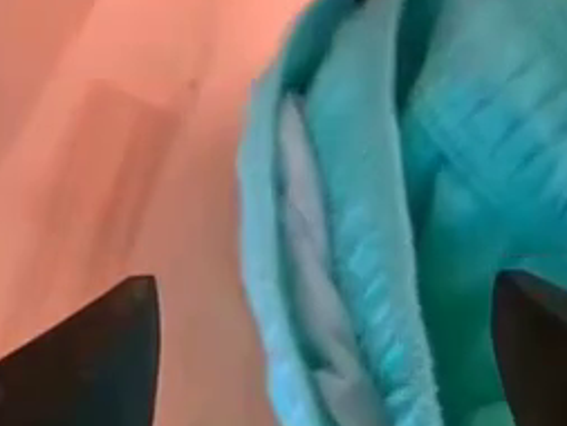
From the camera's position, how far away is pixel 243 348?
8.93 inches

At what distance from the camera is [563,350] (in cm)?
8.7

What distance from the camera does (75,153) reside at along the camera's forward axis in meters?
0.233

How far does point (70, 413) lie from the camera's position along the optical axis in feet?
0.226

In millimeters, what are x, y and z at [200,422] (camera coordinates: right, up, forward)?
(-24, -60, 209)

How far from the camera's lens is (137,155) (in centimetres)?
24.3

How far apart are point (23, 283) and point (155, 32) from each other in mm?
113

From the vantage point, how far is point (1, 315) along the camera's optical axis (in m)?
0.199

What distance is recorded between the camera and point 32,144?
0.227 m

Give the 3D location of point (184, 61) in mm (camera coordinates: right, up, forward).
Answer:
(-37, 57, 271)

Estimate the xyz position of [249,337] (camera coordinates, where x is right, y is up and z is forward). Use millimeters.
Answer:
(-11, -39, 229)

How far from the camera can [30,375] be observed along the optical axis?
0.072 meters

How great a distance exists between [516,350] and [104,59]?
197 millimetres

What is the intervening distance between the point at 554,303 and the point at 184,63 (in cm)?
20.2

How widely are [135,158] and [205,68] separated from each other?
0.174 ft

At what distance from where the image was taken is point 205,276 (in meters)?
0.232
